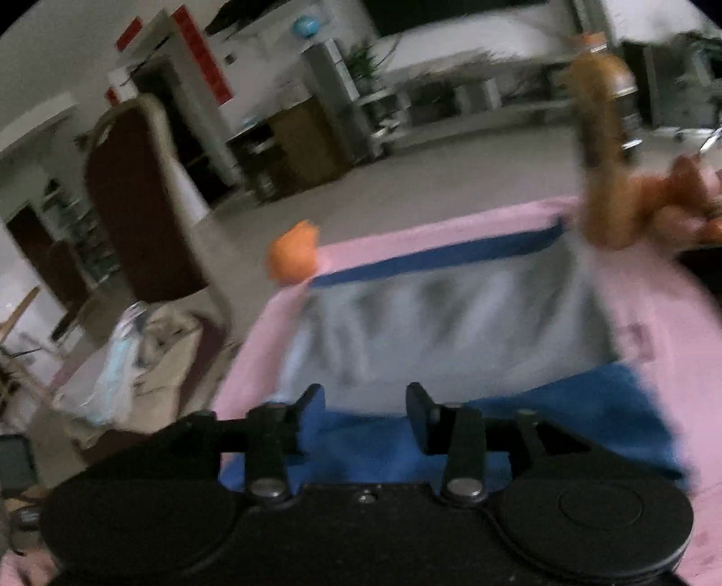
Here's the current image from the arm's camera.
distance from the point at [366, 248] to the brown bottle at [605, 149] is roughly 429 mm
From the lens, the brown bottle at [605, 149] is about 284 mm away.
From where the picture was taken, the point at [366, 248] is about 601 mm away.
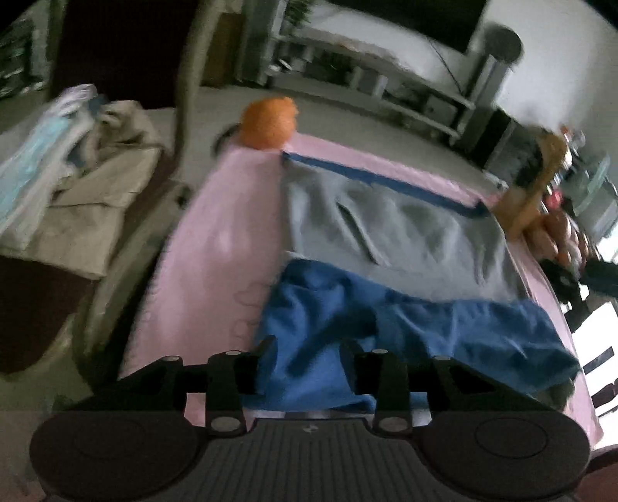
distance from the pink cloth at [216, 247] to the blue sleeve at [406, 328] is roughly 214 mm
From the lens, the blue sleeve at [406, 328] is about 260 mm away.
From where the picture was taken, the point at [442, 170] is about 1698 mm away.
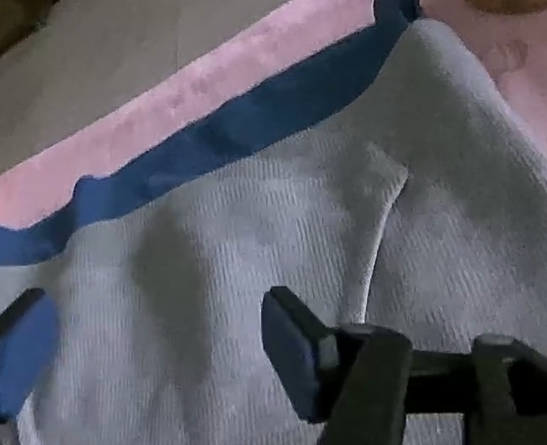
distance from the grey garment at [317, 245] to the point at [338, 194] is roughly 30 mm
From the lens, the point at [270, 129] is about 381 mm away.
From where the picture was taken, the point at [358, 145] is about 327 mm away.
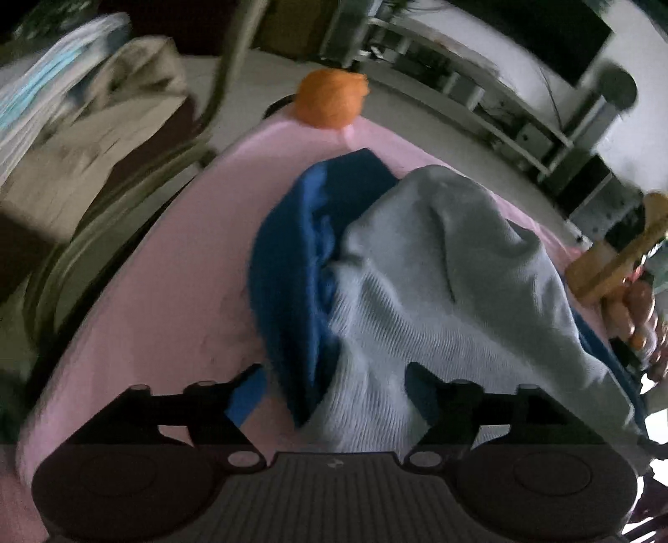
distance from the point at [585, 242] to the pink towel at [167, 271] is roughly 2473 mm
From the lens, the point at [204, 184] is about 266 mm away.
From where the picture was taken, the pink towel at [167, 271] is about 207 mm away.
